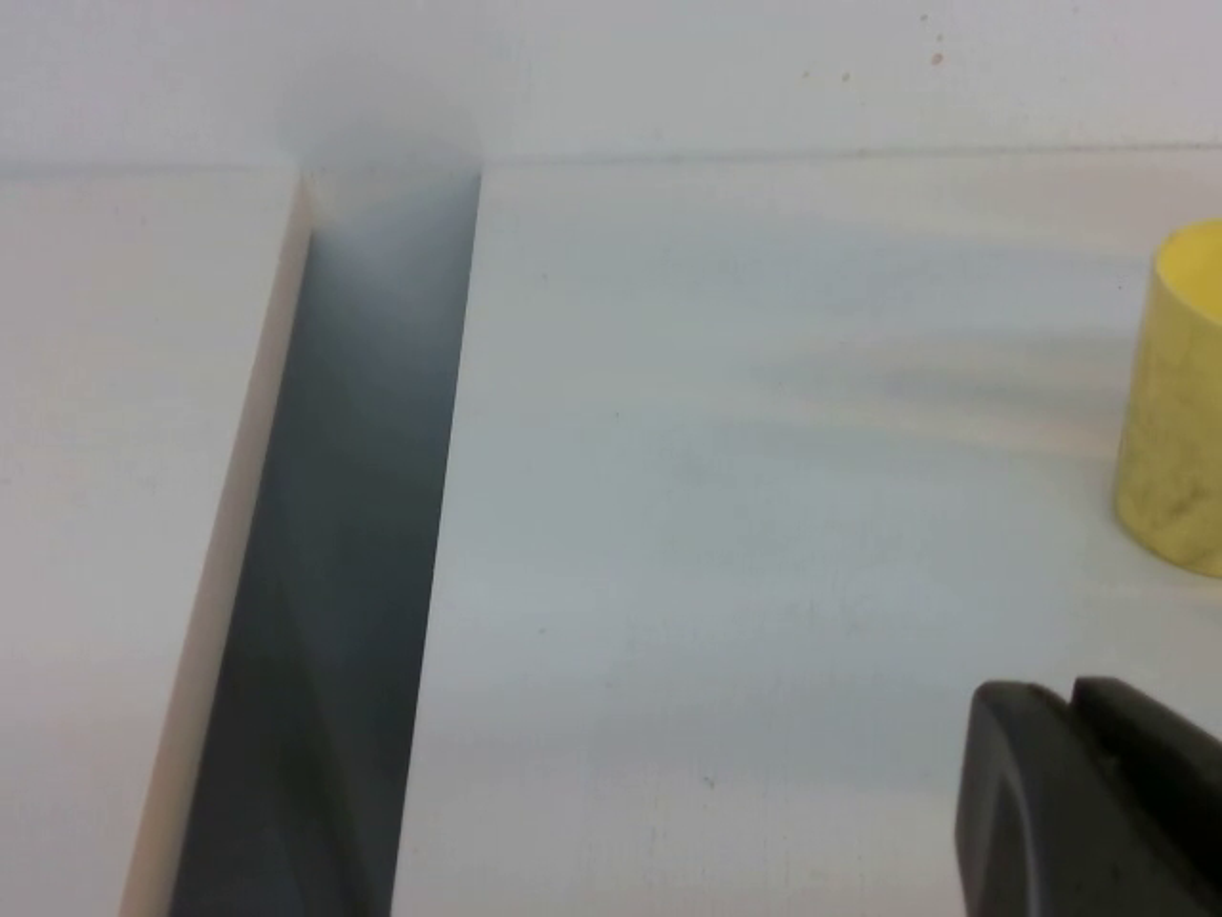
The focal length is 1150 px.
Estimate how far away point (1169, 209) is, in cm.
54.0
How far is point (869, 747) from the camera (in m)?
0.305
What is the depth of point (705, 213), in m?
0.543
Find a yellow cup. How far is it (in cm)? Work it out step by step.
Location: (1179, 411)
Edge pixels: (1167, 237), (1167, 560)
Size in pixels = 560 − 237 = 323 px
Physical size ≈ 9.4 cm
Distance from the camera = focal length × physical size / size in pixels = 1150 × 9.4 / 323 = 33.5 cm
